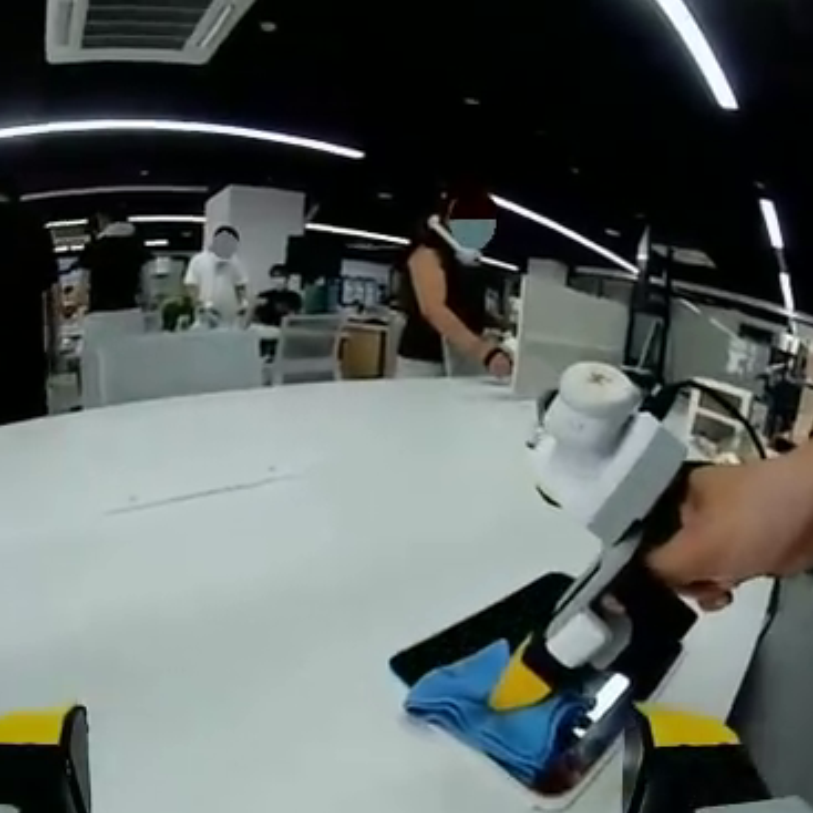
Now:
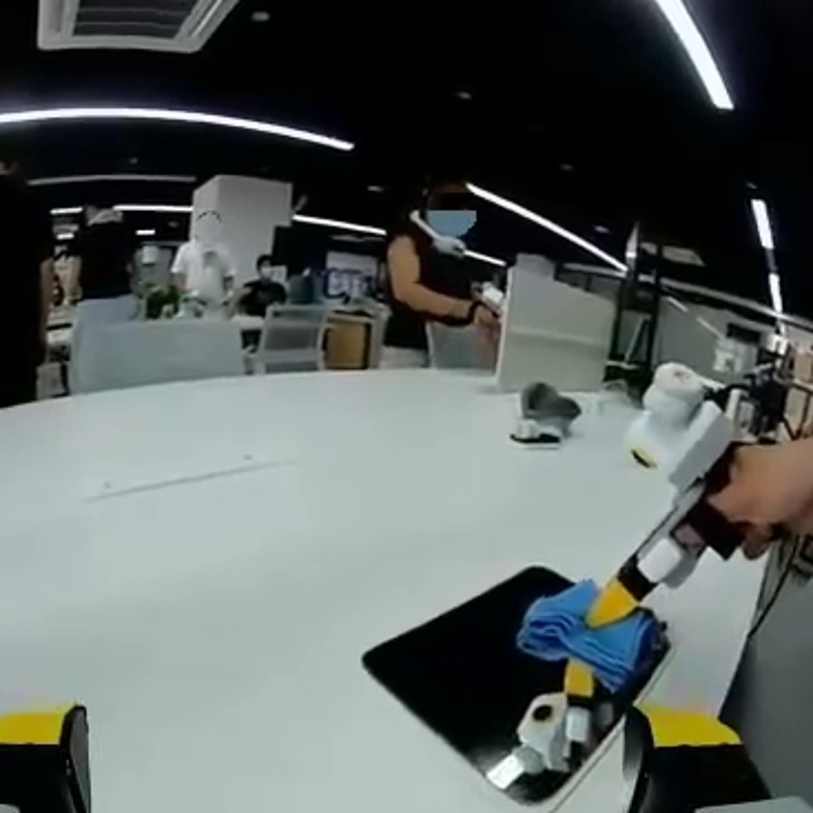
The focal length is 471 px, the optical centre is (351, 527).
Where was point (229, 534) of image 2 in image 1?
[247, 546]
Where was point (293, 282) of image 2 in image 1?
[307, 291]
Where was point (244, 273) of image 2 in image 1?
[258, 282]
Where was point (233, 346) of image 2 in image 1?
[251, 357]
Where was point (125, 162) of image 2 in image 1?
[136, 174]
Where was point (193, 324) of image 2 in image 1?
[210, 335]
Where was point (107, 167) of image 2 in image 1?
[118, 179]
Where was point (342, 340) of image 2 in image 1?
[357, 348]
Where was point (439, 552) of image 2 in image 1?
[453, 562]
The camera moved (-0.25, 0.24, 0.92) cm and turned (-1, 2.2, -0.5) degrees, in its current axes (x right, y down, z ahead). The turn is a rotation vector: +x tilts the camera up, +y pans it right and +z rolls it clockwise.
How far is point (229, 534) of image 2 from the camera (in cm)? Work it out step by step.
Same point in image 1: (247, 546)
Lens distortion: small
With the camera's turn undone = (247, 546) rotated by (1, -2.2, 0.5) degrees = (228, 537)
Parallax in y = 537 - 534 = 3 px, too small to triangulate
Depth ≈ 46.5 cm
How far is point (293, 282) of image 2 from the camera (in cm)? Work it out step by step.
Same point in image 1: (307, 291)
Lens distortion: too large to triangulate
Depth ≈ 392.7 cm
